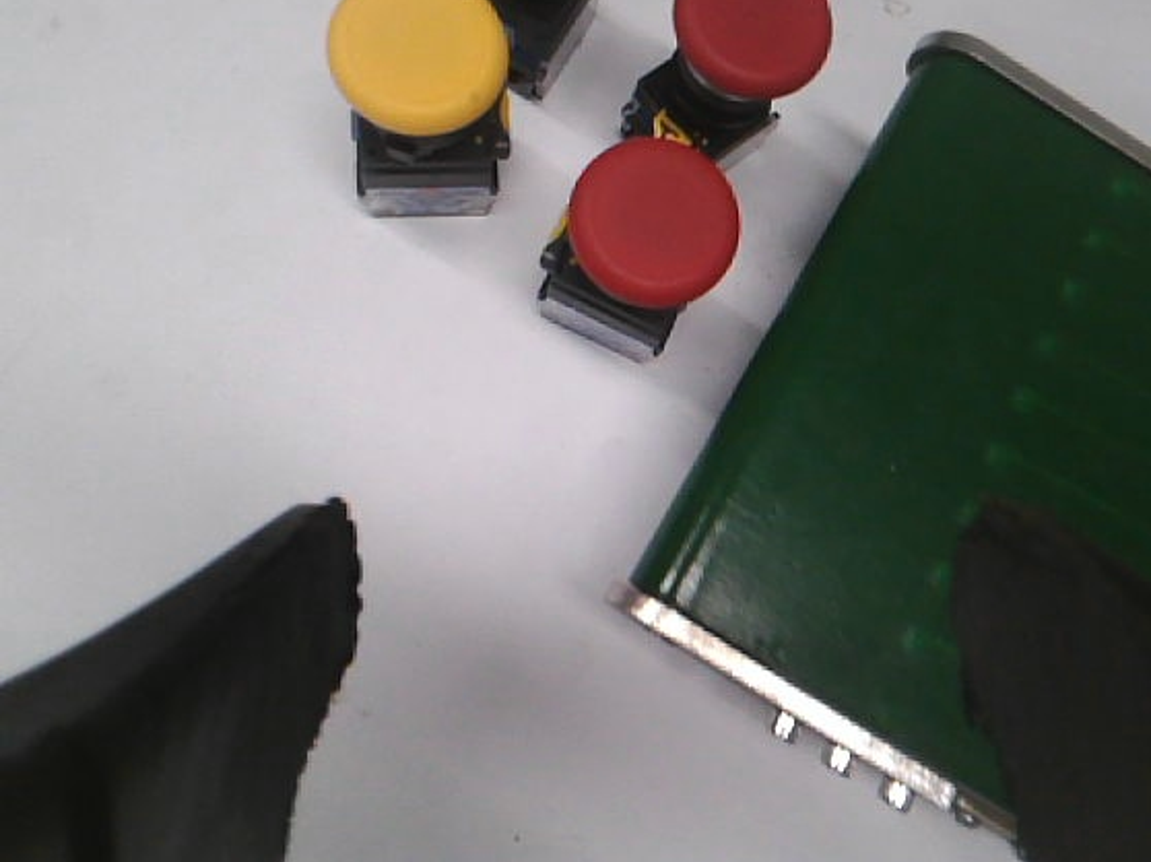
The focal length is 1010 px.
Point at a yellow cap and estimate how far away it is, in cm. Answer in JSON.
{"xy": [419, 44], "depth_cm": 22.1}
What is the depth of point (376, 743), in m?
0.257
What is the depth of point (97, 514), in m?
0.257
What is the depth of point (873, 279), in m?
0.236
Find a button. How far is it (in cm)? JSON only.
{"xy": [652, 207], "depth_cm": 22.2}
